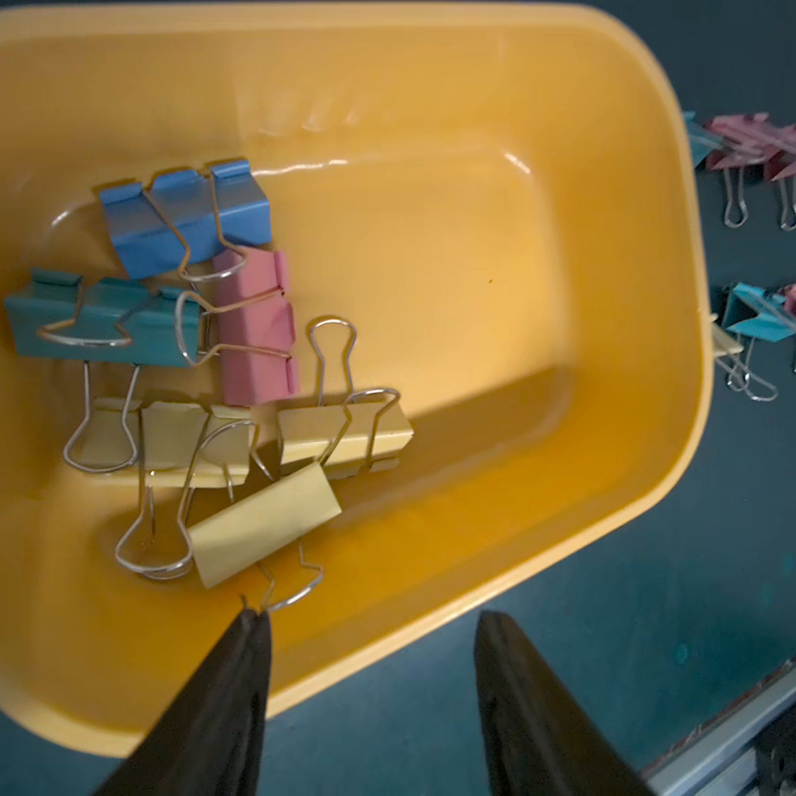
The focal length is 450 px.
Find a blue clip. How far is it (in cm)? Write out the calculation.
Pixel: (144, 213)
Edges: (110, 237), (265, 196)
Size in pixels = sqrt((265 - 110)^2 + (237 - 196)^2) = 160 px
True size ≈ 4.9 cm
Distance = focal length * true size / size in pixels = 450 * 4.9 / 160 = 13.8 cm
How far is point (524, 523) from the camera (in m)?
0.163
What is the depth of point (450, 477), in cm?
20.1
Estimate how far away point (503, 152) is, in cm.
20.2
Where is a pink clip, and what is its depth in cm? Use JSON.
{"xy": [259, 377], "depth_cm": 15.5}
